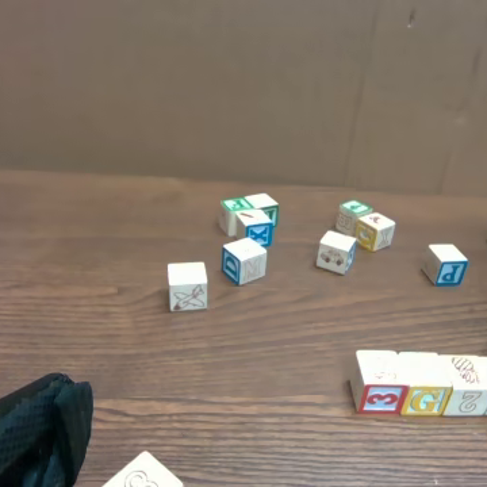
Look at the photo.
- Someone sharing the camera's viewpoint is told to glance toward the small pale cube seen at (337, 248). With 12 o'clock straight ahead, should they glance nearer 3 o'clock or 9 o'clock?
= 3 o'clock
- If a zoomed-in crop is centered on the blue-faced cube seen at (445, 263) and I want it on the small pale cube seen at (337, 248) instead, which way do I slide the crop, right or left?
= left
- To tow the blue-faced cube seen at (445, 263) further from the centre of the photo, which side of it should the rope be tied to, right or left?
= right
